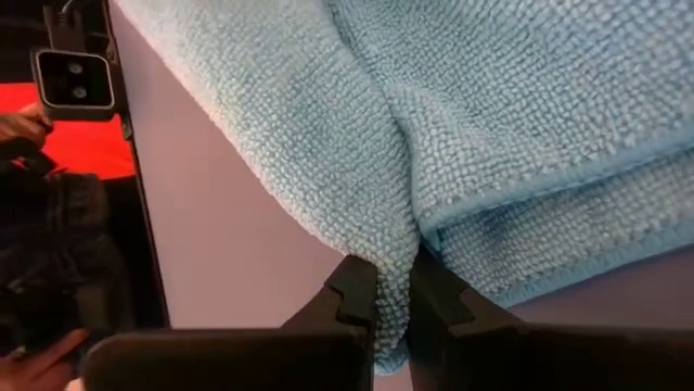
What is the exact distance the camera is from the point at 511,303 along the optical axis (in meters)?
0.090

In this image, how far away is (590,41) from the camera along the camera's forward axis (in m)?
0.071

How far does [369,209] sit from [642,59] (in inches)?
2.55

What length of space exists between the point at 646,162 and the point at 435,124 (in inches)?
1.74

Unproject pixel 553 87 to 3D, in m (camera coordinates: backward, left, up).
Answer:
(-0.077, -0.045, 0.024)

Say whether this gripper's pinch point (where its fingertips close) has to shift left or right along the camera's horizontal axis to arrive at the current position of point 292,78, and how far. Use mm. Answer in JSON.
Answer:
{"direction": "left", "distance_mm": 27}

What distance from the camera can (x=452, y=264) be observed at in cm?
9.3

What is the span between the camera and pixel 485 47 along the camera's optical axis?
0.085 meters

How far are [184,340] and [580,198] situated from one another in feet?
0.270

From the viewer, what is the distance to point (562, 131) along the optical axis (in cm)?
7.6

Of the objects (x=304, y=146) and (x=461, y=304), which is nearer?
(x=461, y=304)

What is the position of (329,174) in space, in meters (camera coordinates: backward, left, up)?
(-0.096, 0.005, 0.006)

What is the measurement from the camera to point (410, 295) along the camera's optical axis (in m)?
0.087

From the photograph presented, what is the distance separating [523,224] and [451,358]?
0.128 feet

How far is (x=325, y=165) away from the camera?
0.097 m

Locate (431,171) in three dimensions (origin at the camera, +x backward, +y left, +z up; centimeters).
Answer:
(-8.7, -2.0, 0.7)

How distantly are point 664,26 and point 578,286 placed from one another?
57 mm

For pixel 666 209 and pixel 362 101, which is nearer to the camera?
pixel 666 209

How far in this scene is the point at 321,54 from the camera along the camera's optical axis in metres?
0.102

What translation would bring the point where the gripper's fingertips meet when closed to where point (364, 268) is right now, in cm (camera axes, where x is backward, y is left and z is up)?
(2.4, 0.7, 0.1)

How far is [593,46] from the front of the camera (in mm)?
71

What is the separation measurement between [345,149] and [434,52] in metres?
0.035

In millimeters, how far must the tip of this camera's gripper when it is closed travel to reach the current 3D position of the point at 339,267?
27
